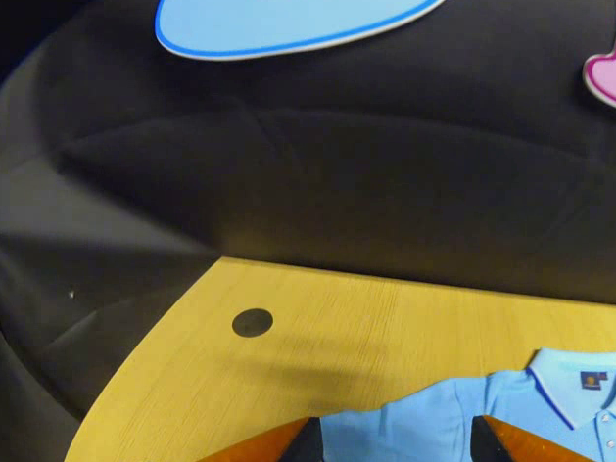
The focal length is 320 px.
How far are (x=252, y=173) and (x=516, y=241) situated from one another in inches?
11.86

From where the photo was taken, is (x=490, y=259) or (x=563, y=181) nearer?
(x=563, y=181)

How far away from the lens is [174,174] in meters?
0.361

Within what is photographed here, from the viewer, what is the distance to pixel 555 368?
22.9 centimetres

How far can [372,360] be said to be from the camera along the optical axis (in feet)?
0.982

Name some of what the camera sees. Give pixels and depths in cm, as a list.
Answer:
- collar (589, 383): 19.8 cm
- table (361, 335): 33.7 cm

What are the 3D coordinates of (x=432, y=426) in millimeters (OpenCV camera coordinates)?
(96, 190, 208)

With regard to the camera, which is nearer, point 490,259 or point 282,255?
point 490,259

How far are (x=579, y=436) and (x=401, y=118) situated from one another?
374 mm

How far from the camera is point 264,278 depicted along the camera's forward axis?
458 mm

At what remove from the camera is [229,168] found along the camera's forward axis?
340mm

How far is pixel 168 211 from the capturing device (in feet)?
1.369

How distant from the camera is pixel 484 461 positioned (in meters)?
0.084

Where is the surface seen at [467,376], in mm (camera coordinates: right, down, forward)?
(154, 166, 258)

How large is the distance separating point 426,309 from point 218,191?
30.5 cm

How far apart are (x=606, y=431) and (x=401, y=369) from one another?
239mm

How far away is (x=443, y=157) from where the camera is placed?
25.7 cm

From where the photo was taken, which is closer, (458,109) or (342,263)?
(458,109)
